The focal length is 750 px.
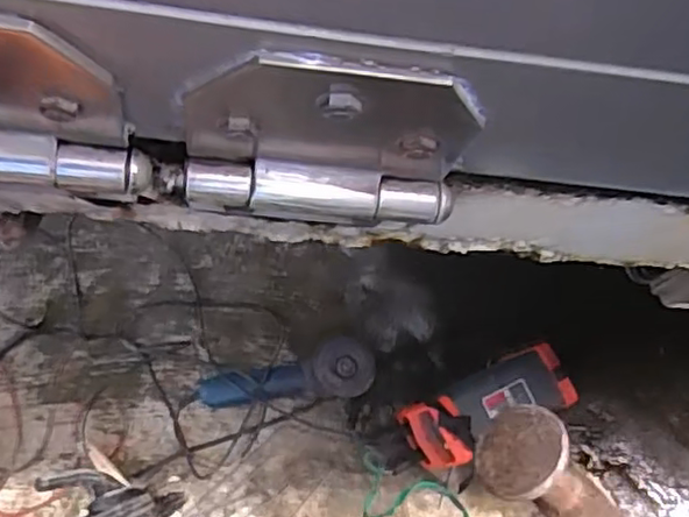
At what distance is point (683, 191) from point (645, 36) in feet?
0.400

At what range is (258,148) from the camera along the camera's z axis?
284mm

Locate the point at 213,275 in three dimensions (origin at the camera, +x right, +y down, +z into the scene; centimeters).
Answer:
(-23.1, 3.0, 130.9)

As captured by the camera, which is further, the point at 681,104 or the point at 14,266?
the point at 14,266

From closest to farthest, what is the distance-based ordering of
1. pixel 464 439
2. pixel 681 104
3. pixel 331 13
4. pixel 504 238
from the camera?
pixel 331 13, pixel 681 104, pixel 504 238, pixel 464 439

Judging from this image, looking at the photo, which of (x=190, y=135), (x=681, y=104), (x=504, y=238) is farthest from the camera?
(x=504, y=238)

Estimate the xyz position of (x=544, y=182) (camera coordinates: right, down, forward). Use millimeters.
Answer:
(82, -31, 308)

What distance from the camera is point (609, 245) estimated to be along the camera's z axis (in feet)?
1.231

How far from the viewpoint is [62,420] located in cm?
126.1

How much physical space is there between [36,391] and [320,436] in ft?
1.631

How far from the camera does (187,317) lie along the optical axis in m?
1.288

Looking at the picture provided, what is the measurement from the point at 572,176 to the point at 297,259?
1024mm

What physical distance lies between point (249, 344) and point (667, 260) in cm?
96.6

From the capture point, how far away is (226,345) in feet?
4.184

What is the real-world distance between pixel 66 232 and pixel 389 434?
2.232 feet

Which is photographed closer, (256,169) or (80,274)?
(256,169)

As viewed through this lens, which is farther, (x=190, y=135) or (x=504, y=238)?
(x=504, y=238)

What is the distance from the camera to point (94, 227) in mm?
1340

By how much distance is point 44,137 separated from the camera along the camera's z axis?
0.272 metres

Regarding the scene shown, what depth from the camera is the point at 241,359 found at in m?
1.274

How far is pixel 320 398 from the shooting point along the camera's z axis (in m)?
1.249

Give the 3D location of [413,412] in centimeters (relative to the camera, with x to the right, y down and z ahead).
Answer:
(11.0, 24.6, 119.0)

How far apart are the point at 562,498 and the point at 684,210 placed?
136 mm
